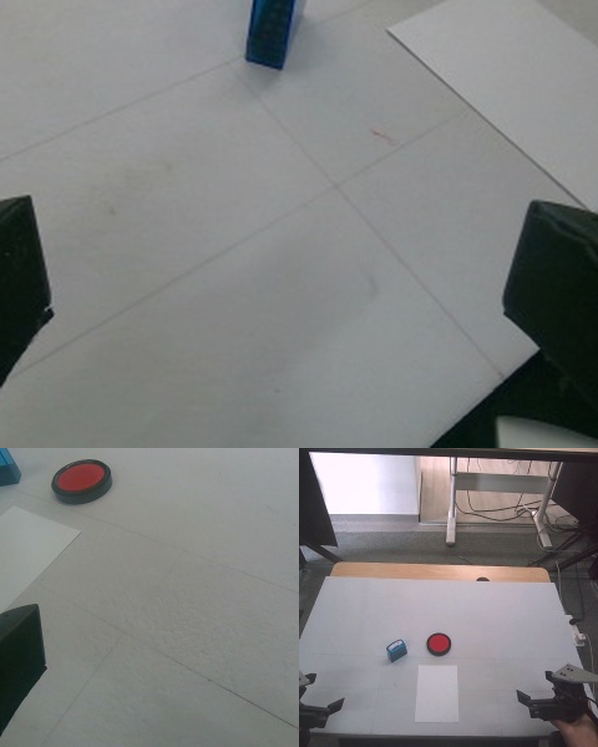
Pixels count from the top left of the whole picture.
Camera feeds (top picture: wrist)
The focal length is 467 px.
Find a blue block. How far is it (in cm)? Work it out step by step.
Position in the image: (273, 31)
Edges: (249, 24), (292, 35)
Apparent span = √((292 − 249)² + (35 − 24)²) = 44 px
Real span ≈ 2.2 cm
Depth = focal length × real span ÷ apparent span = 467 × 2.2 ÷ 44 = 23.4 cm
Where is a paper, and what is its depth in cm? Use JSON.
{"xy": [544, 91], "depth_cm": 25.8}
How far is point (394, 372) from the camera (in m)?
0.181
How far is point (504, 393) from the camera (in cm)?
19.8
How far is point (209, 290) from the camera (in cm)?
18.9
